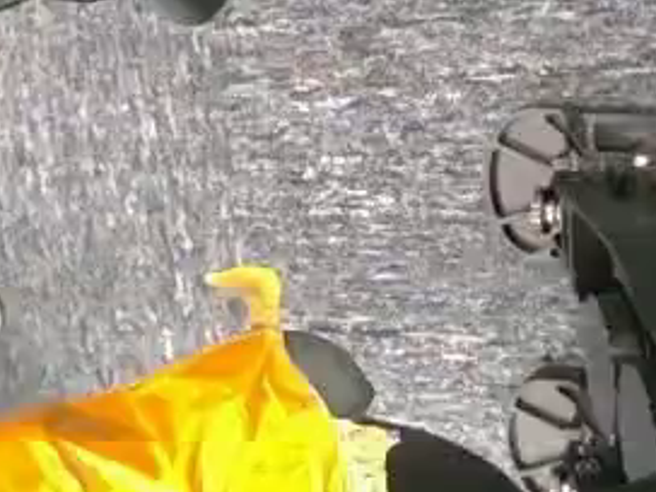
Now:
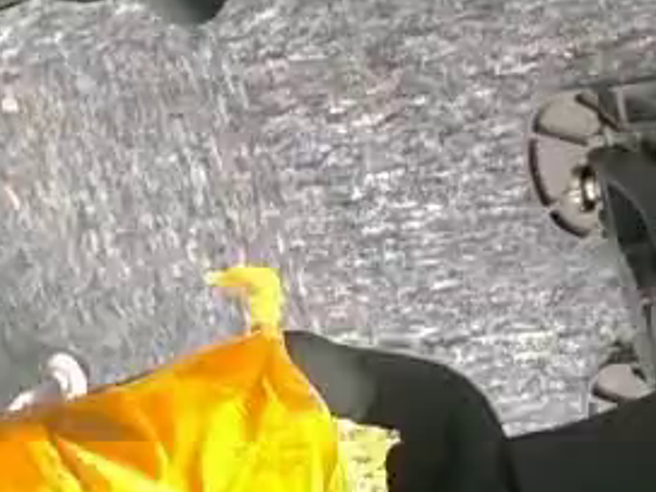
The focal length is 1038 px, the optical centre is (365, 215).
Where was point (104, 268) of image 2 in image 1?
[35, 207]
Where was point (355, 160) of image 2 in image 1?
[313, 140]
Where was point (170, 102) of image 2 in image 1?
[129, 50]
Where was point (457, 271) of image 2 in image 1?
[398, 265]
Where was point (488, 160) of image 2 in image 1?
[447, 162]
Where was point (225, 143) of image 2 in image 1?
[181, 102]
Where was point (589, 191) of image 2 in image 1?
[549, 214]
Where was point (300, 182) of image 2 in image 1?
[253, 153]
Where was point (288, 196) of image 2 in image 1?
[238, 165]
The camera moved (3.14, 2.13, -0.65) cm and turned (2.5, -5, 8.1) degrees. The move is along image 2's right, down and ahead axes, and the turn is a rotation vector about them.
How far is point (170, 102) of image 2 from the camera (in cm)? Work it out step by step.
In image 1: (129, 50)
Lens distortion: small
With the camera's turn undone = (129, 50) rotated by (-2.5, 5, -8.1) degrees = (206, 126)
Parallax in x = 206 - 170 = 36 px
Pixels from centre = 206 - 365 = -159 px
Depth = (focal length · move right - pixels from centre · move ahead) / parallax = (1038 · 3.14 - (-159) · (-0.65)) / 36 = (3259.32 - 103.35) / 36 = 3155.97 / 36 = 87.7 cm
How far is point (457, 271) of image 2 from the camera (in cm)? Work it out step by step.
In image 1: (398, 265)
Lens distortion: small
With the camera's turn undone = (398, 265) rotated by (-2.5, 5, -8.1) degrees = (499, 299)
Parallax in x = 499 - 457 = 42 px
Pixels from centre = 499 - 365 = 134 px
Depth = (focal length · move right - pixels from centre · move ahead) / parallax = (1038 · 3.14 - 134 · (-0.65)) / 42 = (3259.32 - (-87.1)) / 42 = 3346.42 / 42 = 79.7 cm
